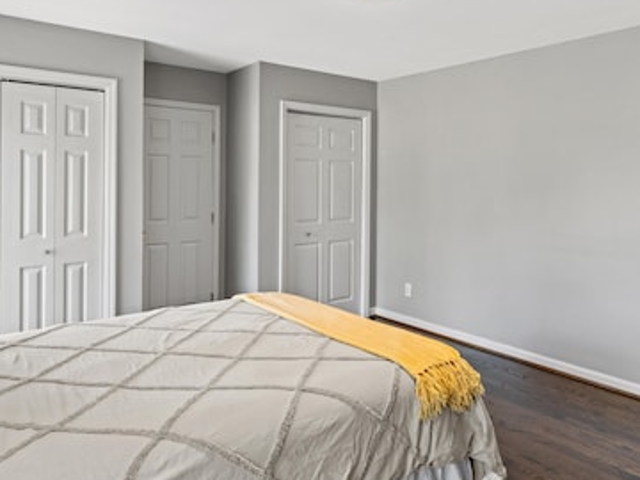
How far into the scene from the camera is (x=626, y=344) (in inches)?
130

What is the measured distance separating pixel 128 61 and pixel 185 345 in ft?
7.94

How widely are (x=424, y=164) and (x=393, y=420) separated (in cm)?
319

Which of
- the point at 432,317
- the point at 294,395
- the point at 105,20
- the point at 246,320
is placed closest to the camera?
the point at 294,395

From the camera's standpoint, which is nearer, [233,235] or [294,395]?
[294,395]

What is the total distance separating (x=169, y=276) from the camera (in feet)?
15.6

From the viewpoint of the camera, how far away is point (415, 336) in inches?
87.5

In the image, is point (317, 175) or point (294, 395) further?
point (317, 175)

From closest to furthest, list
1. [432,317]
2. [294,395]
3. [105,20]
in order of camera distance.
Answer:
[294,395]
[105,20]
[432,317]

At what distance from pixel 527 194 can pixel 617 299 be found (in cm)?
95

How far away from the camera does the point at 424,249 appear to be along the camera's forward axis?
472 cm

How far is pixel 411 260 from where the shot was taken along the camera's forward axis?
4.86 meters

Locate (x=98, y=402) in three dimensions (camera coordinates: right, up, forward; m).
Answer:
(-0.63, -0.46, 1.66)

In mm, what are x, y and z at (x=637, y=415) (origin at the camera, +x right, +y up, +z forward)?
(1834, -1000, 3012)

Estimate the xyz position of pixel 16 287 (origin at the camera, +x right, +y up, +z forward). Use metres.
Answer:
(-1.87, -0.27, 3.53)

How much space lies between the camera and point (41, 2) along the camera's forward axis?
9.83 ft

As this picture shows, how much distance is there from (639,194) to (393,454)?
245 cm

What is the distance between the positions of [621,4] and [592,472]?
2410 millimetres

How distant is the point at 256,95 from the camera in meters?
4.37

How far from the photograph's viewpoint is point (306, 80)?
180 inches

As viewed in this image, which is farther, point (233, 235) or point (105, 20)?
point (233, 235)

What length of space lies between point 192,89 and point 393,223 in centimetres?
219

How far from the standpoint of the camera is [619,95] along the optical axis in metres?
3.17
